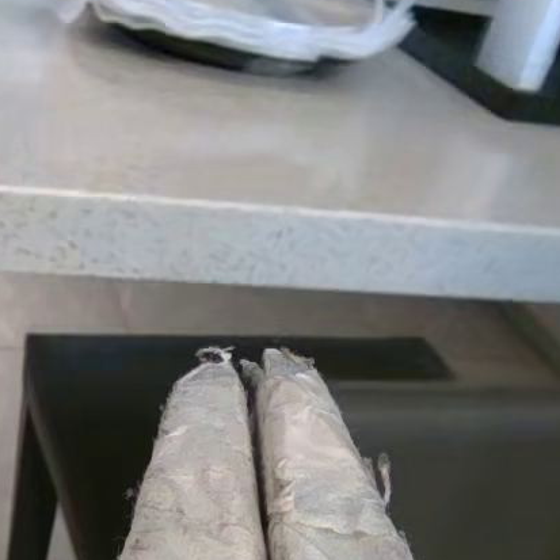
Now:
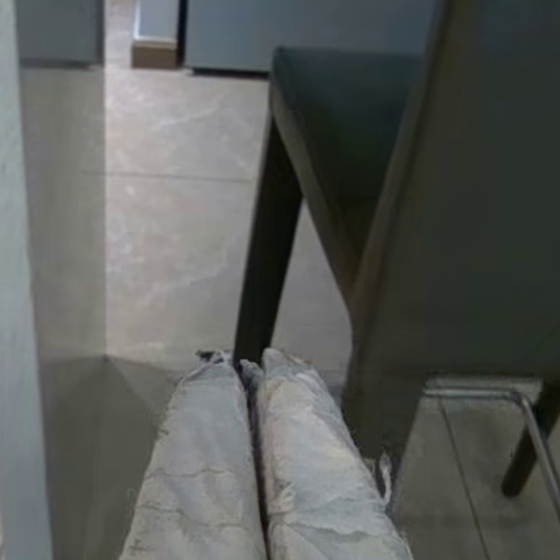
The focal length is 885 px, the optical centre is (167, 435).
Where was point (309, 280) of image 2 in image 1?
hidden
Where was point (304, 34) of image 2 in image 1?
hidden
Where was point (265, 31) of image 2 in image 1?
hidden
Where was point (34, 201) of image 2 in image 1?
out of view
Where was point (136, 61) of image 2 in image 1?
out of view
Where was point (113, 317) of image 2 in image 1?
out of view
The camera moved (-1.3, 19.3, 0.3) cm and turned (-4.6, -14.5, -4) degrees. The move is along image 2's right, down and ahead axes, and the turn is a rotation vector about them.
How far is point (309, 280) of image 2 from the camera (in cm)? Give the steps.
In image 1: hidden, so can't triangulate
Estimated depth ≈ 156.7 cm
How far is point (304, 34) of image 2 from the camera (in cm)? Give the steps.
In image 1: hidden, so can't triangulate
Estimated depth ≈ 212.1 cm
